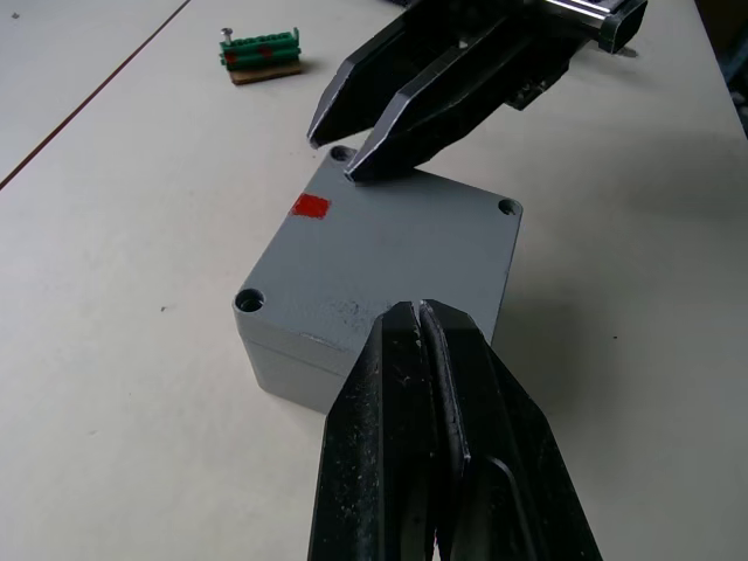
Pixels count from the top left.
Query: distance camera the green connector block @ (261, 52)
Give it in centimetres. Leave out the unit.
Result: 27.0
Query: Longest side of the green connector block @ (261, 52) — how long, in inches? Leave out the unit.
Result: 1.9
